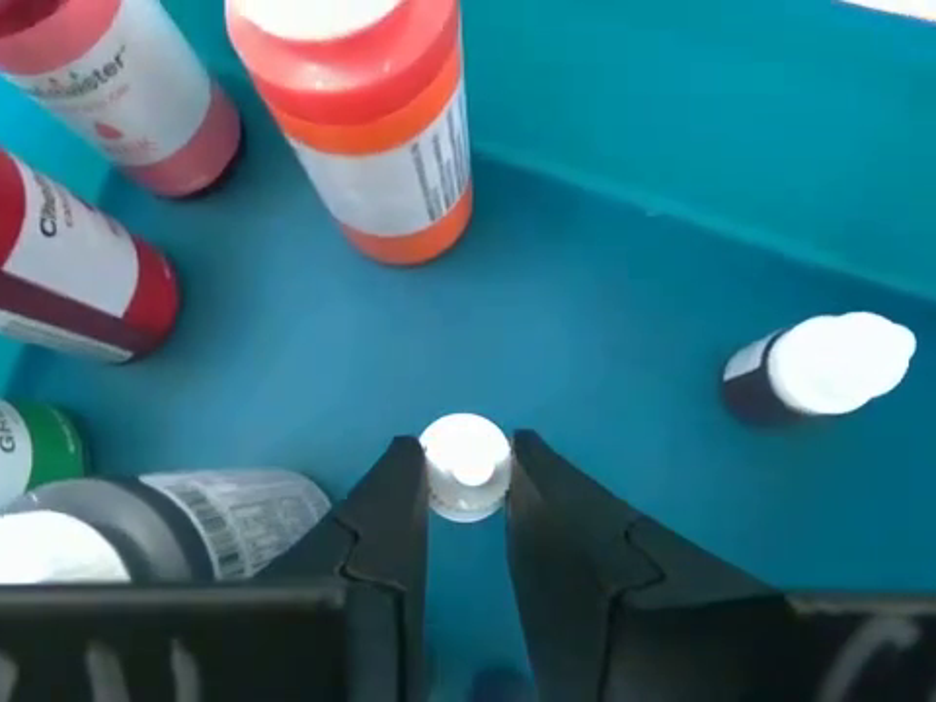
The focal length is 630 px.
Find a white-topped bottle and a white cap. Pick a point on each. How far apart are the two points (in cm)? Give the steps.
White-topped bottle: at (468, 451), depth ≈ 10.2 cm
White cap: at (841, 357), depth ≈ 11.4 cm
Gap across the image ≈ 7.0 cm
Depth gap = 11.4 − 10.2 = 1.2 cm
Distance = √(gap across the image² + depth gap²) = √(7.0² + 1.2²) = 7.1 cm
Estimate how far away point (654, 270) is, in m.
0.161
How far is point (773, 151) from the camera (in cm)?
13.4
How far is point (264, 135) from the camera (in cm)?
18.1
